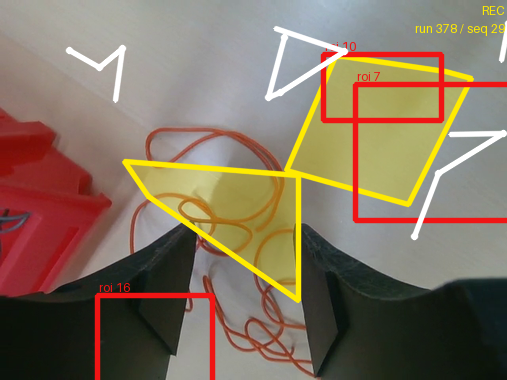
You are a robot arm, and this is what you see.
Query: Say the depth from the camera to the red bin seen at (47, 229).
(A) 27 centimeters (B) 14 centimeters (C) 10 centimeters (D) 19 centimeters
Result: B
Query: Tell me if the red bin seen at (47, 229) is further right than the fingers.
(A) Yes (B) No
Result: B
